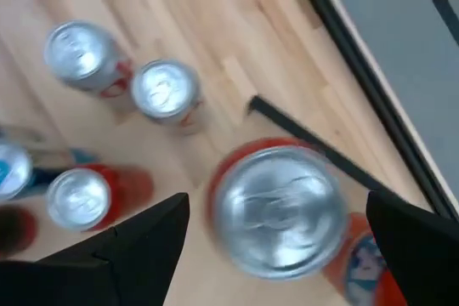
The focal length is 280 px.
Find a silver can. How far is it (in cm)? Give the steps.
Pixel: (88, 62)
Opposite edges: (82, 90), (110, 35)
Apparent size = sqrt((110 - 82)^2 + (90 - 35)^2) = 62 px
Physical size ≈ 5.9 cm
Distance from the camera = focal length * physical size / apparent size = 280 * 5.9 / 62 = 26.6 cm
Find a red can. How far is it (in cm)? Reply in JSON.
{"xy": [99, 191], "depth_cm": 24.4}
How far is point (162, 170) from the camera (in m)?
0.369
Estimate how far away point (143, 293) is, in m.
0.072
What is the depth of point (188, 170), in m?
0.372
